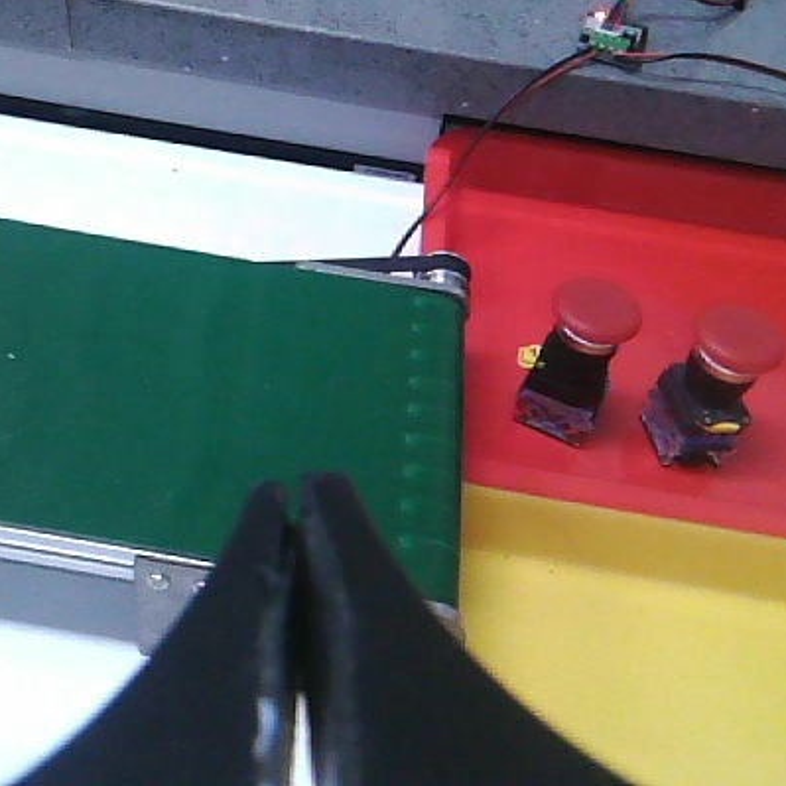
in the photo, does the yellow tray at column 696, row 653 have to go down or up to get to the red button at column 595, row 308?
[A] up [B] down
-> A
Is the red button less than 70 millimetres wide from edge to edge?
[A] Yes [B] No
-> A
